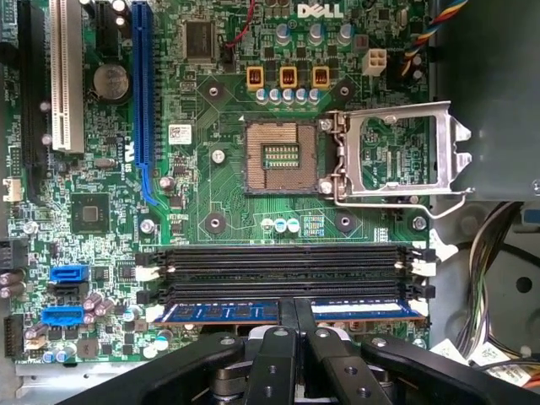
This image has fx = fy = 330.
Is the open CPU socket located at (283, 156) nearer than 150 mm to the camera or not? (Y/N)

N

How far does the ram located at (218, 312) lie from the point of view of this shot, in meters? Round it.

0.18

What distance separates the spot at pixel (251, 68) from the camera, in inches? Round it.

7

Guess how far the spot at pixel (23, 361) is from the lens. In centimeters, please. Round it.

19

